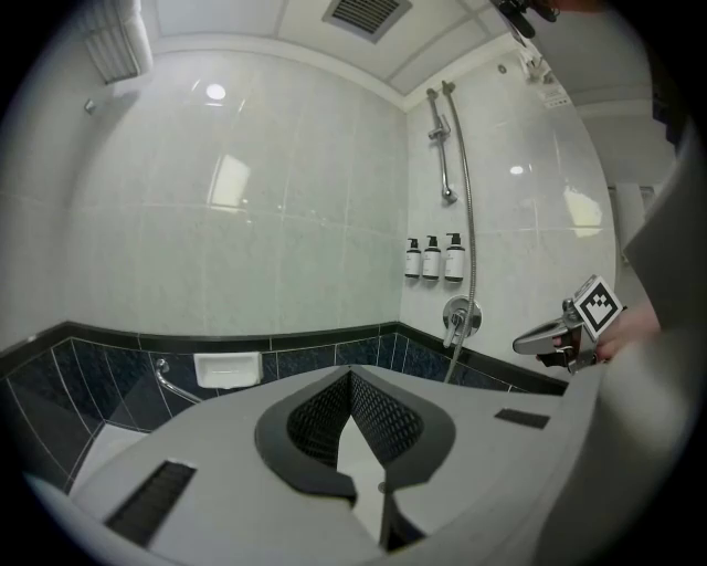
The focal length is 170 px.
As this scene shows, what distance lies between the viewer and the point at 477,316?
472 mm

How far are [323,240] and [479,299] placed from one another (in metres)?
0.58

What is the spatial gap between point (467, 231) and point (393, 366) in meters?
0.73

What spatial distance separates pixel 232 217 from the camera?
434 millimetres

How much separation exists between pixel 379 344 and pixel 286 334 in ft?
1.44

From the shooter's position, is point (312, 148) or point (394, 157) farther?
point (394, 157)

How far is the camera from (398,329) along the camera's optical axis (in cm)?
80.2

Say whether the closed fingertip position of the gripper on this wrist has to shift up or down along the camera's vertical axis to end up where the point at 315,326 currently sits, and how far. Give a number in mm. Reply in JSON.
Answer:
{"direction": "down", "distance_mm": 121}

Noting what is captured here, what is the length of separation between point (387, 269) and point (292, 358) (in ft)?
1.76

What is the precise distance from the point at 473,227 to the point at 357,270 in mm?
458

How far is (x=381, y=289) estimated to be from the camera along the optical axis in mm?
734

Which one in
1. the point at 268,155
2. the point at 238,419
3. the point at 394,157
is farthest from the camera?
the point at 394,157

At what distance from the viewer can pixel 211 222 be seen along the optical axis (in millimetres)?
406

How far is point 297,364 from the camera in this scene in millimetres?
580

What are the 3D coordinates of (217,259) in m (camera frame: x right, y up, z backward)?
(-0.399, 0.062, -0.427)

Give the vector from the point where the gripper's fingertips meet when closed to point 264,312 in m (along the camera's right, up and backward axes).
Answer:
(-0.287, -0.054, -0.401)

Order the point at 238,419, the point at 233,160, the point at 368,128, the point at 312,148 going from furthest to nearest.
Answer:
1. the point at 368,128
2. the point at 312,148
3. the point at 233,160
4. the point at 238,419

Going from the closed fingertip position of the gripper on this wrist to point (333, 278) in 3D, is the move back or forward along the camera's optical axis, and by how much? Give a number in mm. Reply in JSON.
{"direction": "forward", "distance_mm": 507}

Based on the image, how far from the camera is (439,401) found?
0.184 feet

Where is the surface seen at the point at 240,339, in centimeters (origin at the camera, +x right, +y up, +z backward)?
(-35.5, -19.6, -47.2)

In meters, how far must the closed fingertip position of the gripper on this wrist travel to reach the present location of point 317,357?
0.58

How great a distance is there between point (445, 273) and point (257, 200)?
0.66 metres

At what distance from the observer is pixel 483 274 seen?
46.6cm

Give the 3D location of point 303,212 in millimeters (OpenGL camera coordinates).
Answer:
(-158, 229, -540)

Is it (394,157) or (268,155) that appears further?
(394,157)

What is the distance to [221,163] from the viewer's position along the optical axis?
1.274ft

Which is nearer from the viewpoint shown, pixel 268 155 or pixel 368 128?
pixel 268 155
